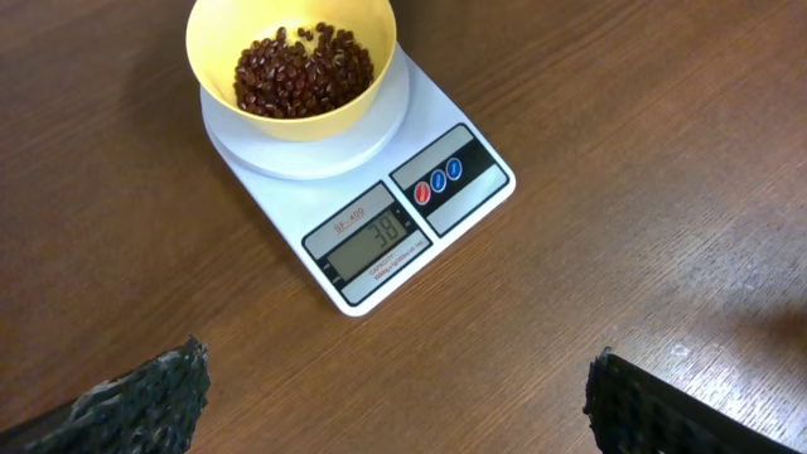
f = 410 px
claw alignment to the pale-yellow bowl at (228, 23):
4.3 inches to the left and 3.0 inches up
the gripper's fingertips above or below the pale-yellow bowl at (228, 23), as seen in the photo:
below
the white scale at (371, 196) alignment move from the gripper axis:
0.9 inches to the left and 1.2 inches down
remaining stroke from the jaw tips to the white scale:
7.3 inches
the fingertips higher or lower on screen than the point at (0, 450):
higher
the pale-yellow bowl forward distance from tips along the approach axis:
8.5 inches
